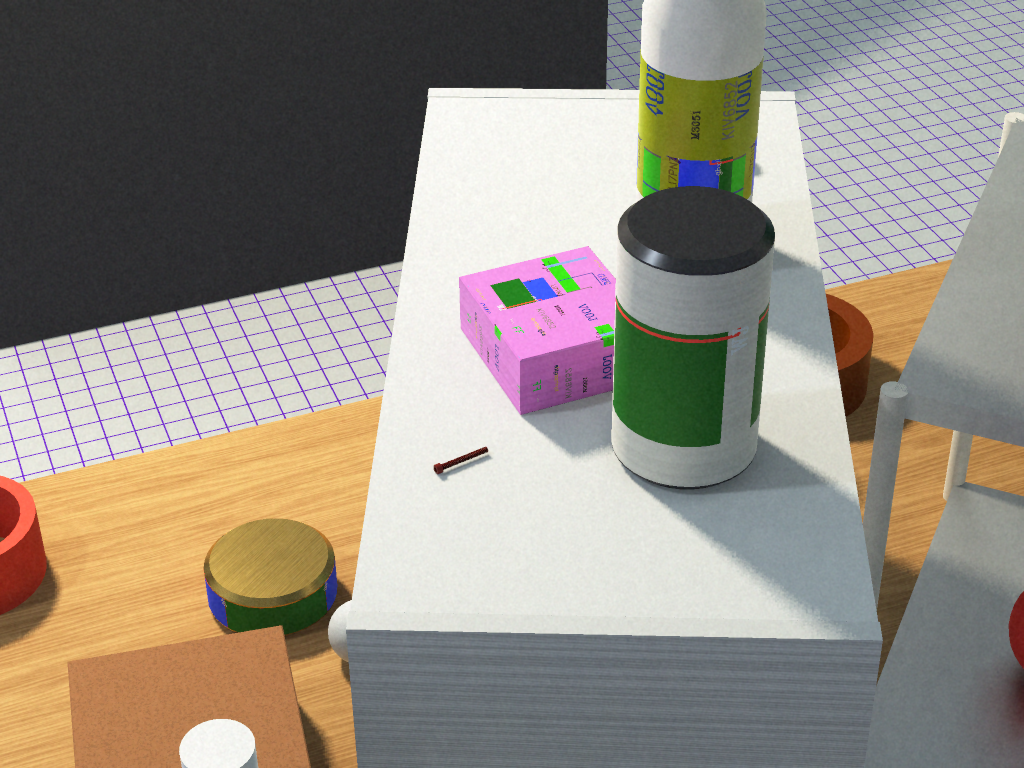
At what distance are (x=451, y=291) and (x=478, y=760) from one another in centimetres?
25.9

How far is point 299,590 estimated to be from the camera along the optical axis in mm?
1226

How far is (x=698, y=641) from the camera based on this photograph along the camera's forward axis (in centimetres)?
78.4

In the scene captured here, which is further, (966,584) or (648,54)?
(966,584)

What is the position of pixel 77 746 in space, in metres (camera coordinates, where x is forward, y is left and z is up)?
(1.090, 0.246, -0.205)

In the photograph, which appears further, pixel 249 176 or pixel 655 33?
pixel 249 176

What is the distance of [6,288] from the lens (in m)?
2.538

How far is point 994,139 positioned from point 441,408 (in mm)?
2284

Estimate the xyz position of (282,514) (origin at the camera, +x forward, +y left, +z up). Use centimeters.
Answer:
(133.8, 15.9, -9.1)

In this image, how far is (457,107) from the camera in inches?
44.79

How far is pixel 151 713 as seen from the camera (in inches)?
43.67

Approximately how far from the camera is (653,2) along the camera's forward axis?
0.918 m

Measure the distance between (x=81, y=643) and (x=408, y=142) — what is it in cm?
149.3

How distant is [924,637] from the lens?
3.981 ft

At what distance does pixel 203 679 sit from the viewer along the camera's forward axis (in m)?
1.130

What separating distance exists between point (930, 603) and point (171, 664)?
48.1 centimetres

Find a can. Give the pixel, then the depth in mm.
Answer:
[690, 335], 801 mm

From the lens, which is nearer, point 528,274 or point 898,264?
point 528,274
